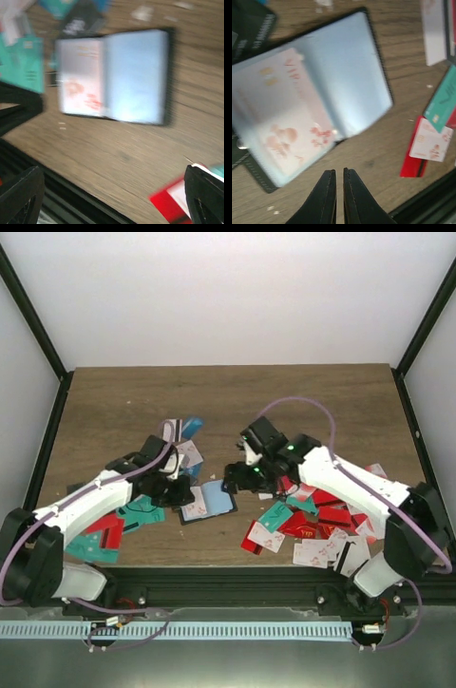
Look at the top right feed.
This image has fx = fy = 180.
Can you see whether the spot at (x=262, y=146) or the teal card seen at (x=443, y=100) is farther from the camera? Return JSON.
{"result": "teal card seen at (x=443, y=100)"}
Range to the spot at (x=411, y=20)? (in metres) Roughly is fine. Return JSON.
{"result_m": 0.20}
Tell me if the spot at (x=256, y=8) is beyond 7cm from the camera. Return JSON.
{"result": true}
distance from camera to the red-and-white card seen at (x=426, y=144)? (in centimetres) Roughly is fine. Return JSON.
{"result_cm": 26}
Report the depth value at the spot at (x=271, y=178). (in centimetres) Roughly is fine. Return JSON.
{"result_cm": 14}
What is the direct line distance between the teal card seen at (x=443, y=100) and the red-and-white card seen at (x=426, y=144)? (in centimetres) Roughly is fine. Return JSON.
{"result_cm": 7}
